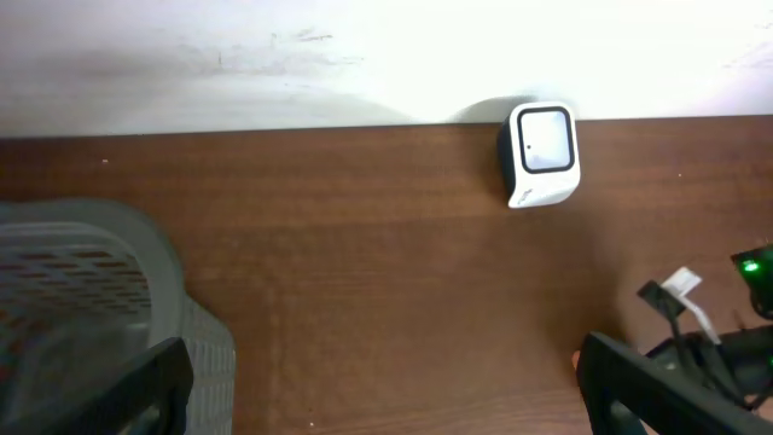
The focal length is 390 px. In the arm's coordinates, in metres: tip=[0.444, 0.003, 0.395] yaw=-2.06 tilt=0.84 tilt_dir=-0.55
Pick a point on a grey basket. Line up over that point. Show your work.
Grey basket: at (94, 301)
Going straight down, the gripper lands at: (364, 370)
Error right in the picture ≈ -0.279 m
Error up in the picture ≈ 0.061 m
Picture right, in the arm's axes = (cos(yaw), sin(yaw)) = (cos(-2.06), sin(-2.06)) = (-0.470, -0.883)
Picture up, in the arm's axes = (-sin(yaw), cos(yaw)) = (0.883, -0.470)
Move = error right * picture right + error up * picture up = -0.279 * (-0.470, -0.883) + 0.061 * (0.883, -0.470) = (0.185, 0.218) m
Target = tip + move = (0.444, 0.003) + (0.185, 0.218) = (0.629, 0.221) m
Distance to move = sqrt(0.185^2 + 0.218^2) = 0.286 m
Lined up before moving (within 0.02 m)? 0.286 >= 0.02, so no
